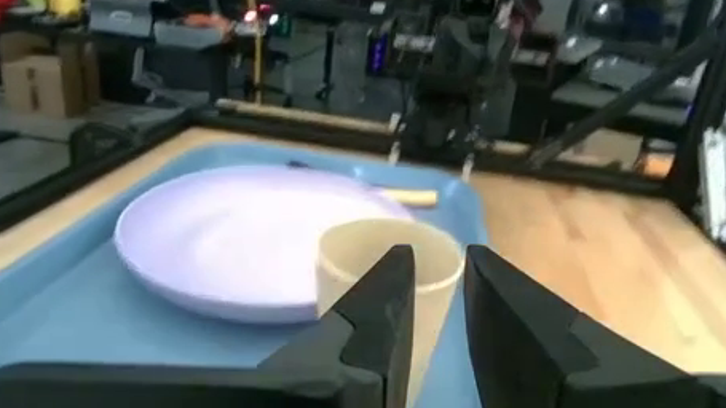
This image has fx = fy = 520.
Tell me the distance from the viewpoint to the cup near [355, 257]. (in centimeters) 32.1 centimeters.
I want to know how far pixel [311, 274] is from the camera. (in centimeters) 45.9 centimeters.
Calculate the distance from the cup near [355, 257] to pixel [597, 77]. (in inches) 43.3 inches.
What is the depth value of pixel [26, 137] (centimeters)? 377.9 centimeters.
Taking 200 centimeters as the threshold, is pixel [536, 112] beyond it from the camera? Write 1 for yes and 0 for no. 0
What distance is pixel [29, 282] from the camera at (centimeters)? 39.8 centimeters.
